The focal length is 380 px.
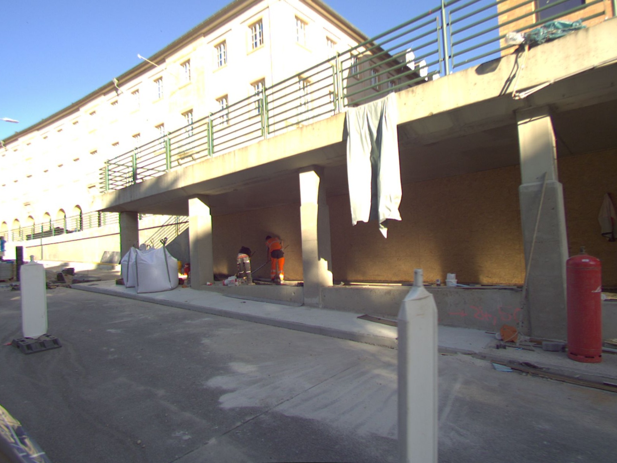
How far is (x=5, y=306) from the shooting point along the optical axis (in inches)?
375

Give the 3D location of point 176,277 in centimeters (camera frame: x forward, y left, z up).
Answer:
(1080, 368, -124)

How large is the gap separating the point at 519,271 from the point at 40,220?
47.8m

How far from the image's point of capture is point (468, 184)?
31.8 ft

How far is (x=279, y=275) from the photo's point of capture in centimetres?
1320

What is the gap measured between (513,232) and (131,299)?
972 cm

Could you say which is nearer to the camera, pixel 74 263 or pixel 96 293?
pixel 96 293

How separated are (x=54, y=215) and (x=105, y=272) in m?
23.2

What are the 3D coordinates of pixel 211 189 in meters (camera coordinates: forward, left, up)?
(9.75, 2.46, 1.03)

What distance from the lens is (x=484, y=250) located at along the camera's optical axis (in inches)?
370

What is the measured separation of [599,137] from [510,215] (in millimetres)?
2402

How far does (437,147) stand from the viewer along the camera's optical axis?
7.42 meters

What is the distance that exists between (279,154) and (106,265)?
1997cm

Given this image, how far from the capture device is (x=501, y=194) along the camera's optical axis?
360 inches

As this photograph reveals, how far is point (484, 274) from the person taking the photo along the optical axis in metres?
9.38

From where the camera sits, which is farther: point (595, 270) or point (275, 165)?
point (275, 165)

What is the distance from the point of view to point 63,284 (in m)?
14.5

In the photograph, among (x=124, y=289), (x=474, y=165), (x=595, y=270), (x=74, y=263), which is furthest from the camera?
(x=74, y=263)

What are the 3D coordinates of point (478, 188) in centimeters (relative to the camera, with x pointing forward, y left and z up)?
(952, -424, 105)

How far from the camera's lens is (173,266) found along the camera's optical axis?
10.7 meters

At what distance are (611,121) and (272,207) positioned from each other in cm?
993

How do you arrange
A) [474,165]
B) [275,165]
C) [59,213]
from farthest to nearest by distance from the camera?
[59,213]
[474,165]
[275,165]

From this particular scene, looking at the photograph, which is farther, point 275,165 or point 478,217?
point 478,217
